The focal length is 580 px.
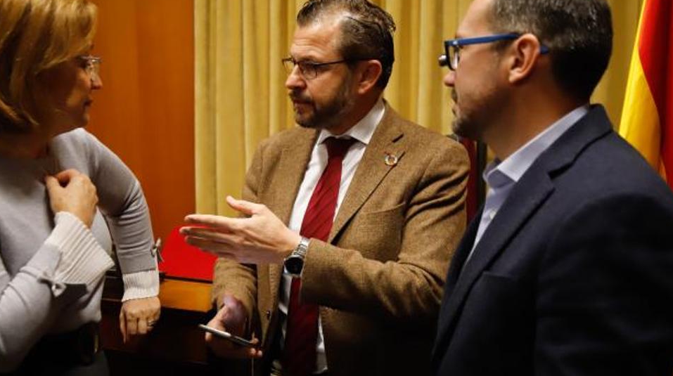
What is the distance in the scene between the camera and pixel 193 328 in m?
2.16

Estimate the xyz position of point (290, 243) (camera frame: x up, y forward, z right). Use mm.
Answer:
(-136, 1423, -113)

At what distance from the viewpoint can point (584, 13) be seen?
106cm

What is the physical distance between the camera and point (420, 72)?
246cm

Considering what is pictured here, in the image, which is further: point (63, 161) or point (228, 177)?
point (228, 177)

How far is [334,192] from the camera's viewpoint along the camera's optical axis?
63.7 inches

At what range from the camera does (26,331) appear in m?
1.11

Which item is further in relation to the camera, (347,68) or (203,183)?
(203,183)

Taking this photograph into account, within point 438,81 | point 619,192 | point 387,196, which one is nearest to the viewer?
point 619,192

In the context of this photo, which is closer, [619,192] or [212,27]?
[619,192]

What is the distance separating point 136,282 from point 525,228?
1.17 m

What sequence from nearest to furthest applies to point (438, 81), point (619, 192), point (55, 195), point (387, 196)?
point (619, 192) → point (55, 195) → point (387, 196) → point (438, 81)

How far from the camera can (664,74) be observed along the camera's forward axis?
1705mm

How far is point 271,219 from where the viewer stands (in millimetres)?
1442

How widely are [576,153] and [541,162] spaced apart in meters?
0.06

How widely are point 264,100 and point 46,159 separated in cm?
147

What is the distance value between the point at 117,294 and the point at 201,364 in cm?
42

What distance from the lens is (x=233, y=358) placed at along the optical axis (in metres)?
1.64

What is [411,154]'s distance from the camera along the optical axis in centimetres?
157

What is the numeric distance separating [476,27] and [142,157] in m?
2.35

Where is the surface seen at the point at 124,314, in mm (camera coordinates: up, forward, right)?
(-368, 1666, -617)

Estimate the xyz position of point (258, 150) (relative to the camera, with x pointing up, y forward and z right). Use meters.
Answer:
(0.12, 1.83, -0.25)

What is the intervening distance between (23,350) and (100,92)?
2.20m
